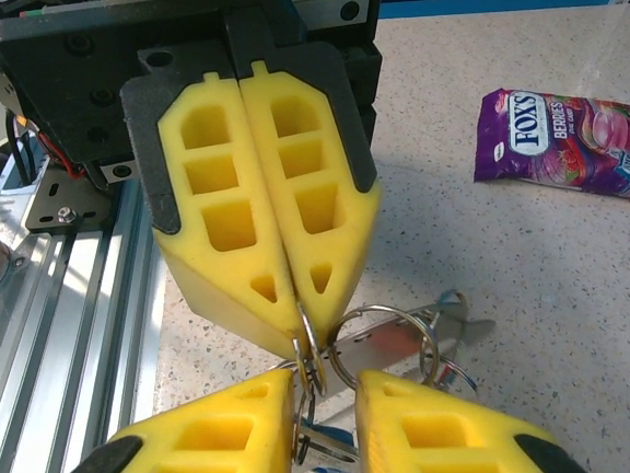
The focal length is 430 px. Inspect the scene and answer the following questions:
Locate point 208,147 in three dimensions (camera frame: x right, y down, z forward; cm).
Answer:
(-2.4, -2.0, 9.5)

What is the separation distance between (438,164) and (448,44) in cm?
23.8

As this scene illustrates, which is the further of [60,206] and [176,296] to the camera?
[60,206]

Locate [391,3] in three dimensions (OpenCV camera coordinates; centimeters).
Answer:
(11.6, -35.5, 64.4)

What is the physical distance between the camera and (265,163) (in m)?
0.10

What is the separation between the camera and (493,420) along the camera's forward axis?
67 millimetres

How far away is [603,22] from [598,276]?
46.1 cm

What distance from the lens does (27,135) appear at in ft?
1.38

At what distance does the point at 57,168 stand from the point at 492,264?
39.0 centimetres

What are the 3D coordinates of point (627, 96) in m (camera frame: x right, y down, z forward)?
(0.352, -0.157, 0.473)

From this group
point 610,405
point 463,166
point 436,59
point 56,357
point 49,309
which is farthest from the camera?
point 436,59

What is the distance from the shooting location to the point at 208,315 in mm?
103

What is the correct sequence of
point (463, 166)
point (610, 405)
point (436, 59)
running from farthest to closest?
1. point (436, 59)
2. point (463, 166)
3. point (610, 405)

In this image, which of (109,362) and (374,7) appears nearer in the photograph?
(374,7)

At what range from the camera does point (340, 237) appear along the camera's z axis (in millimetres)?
94

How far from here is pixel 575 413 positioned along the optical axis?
0.863 ft

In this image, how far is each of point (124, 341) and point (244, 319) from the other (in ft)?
0.80

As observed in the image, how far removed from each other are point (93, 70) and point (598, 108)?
449 mm

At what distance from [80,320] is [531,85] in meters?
0.51

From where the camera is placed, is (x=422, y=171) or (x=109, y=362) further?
(x=422, y=171)

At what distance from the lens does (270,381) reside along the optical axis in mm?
83

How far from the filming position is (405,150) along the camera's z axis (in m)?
0.42

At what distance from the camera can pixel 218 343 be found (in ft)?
0.97
